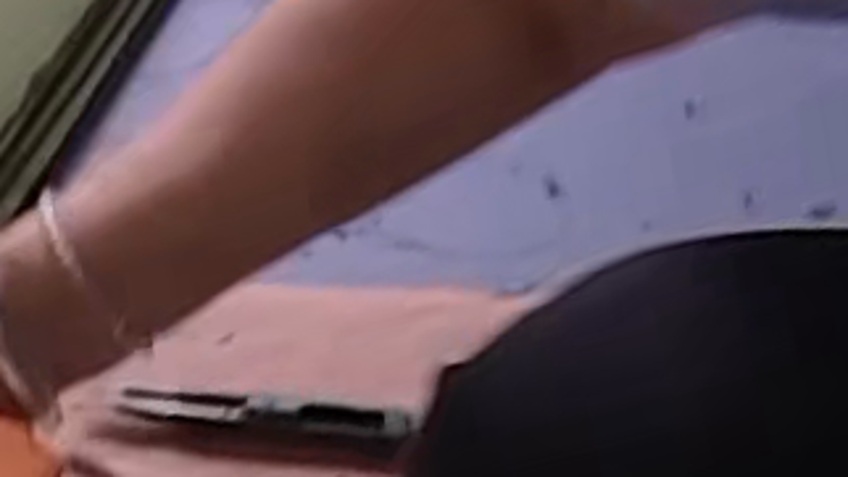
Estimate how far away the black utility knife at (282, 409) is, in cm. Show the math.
Edge pixels: (117, 399), (414, 420)
True size across the line of sight ≈ 17.3 cm
Apparent size = √((414 - 117)² + (420 - 399)²) = 298 px
Focal length ≈ 1540 px
Distance from the camera = focal length · true size / apparent size = 1540 · 17.3 / 298 = 89.4 cm
